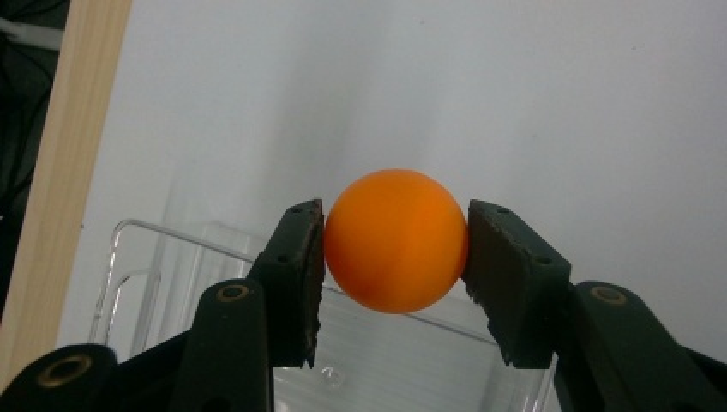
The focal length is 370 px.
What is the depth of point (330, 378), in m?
0.262
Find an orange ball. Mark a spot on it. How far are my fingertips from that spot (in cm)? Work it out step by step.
Where the fingertips would meet: pixel (395, 230), depth: about 11.4 cm
Orange ball: pixel (395, 237), depth: about 8.3 cm
Ahead = object depth - fingertip depth = 8.3 - 11.4 = -3.1 cm
Right of the fingertips: about -0.3 cm
Down from the fingertips: about 0.0 cm
Total distance = sqrt(ahead^2 + right^2 + down^2) = sqrt((-3.1)^2 + (-0.3)^2 + 0.0^2) = 3.1 cm
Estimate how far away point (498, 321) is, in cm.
7.8
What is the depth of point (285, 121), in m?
0.277
